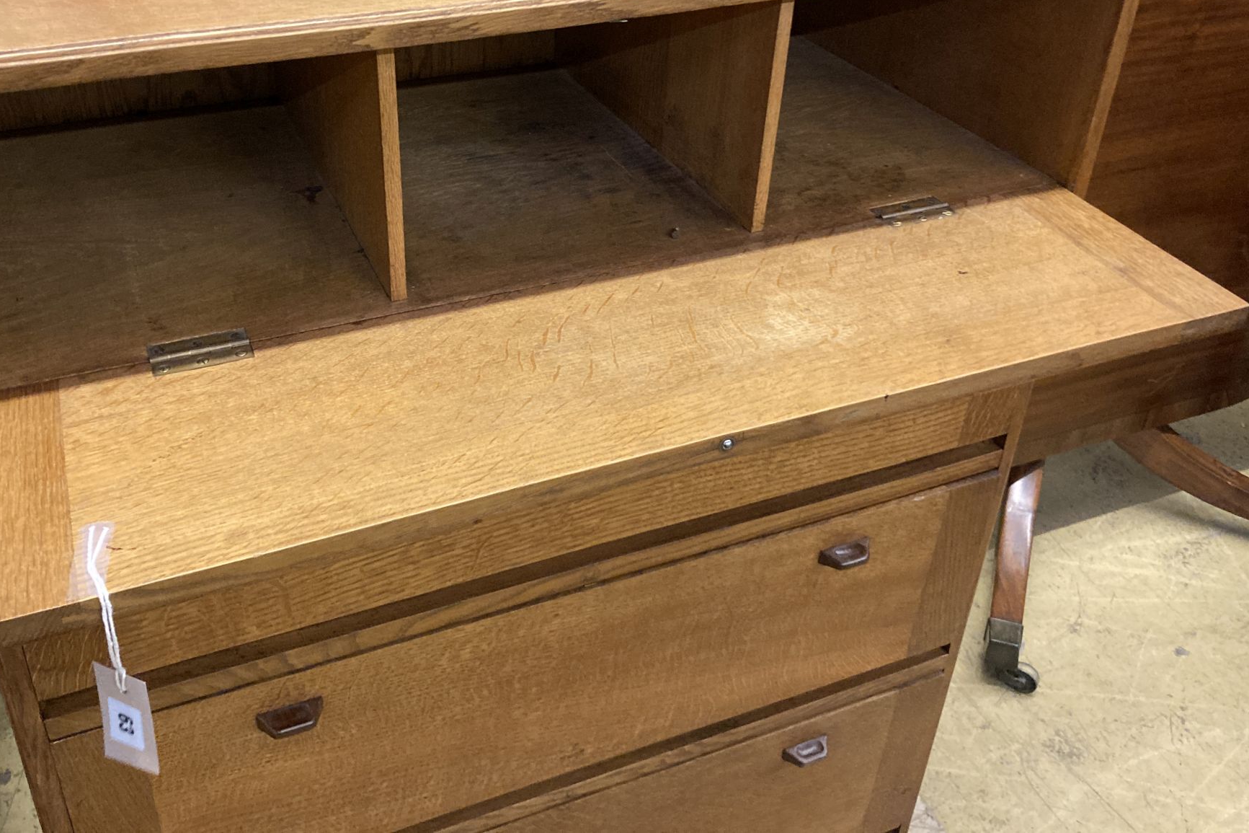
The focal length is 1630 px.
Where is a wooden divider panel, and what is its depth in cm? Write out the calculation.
Position in the image: (356, 149)
Endpoints: (330, 57), (399, 296)
Apparent size = √((399 − 330)² + (296 − 57)²) = 249 px
True size ≈ 15.4 cm
Distance from the camera = focal length × true size / apparent size = 1630 × 15.4 / 249 = 100.8 cm
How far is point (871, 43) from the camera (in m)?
1.354
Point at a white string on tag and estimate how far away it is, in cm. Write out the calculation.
Position in the image: (101, 588)
Endpoints: (91, 526), (121, 692)
Apparent size = √((121 − 91)² + (692 − 526)²) = 169 px
True size ≈ 8.6 cm
Distance from the camera = focal length × true size / apparent size = 1630 × 8.6 / 169 = 82.9 cm
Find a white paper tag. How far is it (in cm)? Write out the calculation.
Position in the image: (127, 720)
Endpoints: (95, 660), (144, 771)
Apparent size = √((144 − 95)² + (771 − 660)²) = 121 px
True size ≈ 6.6 cm
Distance from the camera = focal length × true size / apparent size = 1630 × 6.6 / 121 = 88.9 cm
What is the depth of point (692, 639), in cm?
109.0
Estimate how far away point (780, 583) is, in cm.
109.8
